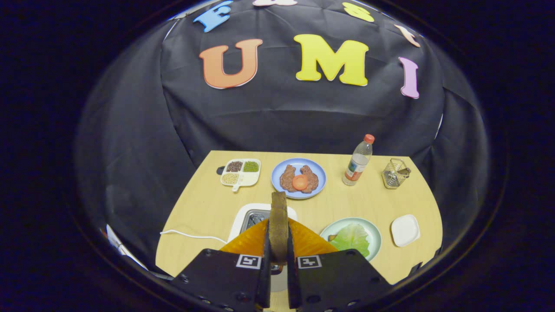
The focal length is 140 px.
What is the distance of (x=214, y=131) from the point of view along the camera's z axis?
2.209 ft

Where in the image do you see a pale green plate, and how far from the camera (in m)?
(372,234), 0.286 m

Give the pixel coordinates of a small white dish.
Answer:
[404,229]

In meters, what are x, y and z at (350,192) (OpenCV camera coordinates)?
(0.254, 0.143, 0.456)

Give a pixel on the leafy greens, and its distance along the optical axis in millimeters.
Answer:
(353, 238), 283 millimeters

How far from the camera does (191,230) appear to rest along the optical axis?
1.040 feet

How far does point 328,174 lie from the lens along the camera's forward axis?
1.753 ft

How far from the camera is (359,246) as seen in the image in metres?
0.256

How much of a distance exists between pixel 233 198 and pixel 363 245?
0.451 m

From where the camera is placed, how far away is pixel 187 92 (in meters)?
0.504

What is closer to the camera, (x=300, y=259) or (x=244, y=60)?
(x=300, y=259)

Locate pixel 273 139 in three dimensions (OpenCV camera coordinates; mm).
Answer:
(-43, -111, 721)

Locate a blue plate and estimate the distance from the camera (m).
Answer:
(277,173), 0.520 m

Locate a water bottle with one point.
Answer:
(357, 161)

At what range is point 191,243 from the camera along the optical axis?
0.273m

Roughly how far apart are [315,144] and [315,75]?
417 mm

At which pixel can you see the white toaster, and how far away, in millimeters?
(249,216), 238 millimeters

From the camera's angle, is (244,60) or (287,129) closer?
(244,60)

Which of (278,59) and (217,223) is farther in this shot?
(278,59)

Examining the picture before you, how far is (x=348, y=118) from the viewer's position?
62.5 centimetres

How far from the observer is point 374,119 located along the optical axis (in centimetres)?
60.4

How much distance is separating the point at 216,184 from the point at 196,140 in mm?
387

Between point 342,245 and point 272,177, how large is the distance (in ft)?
1.148
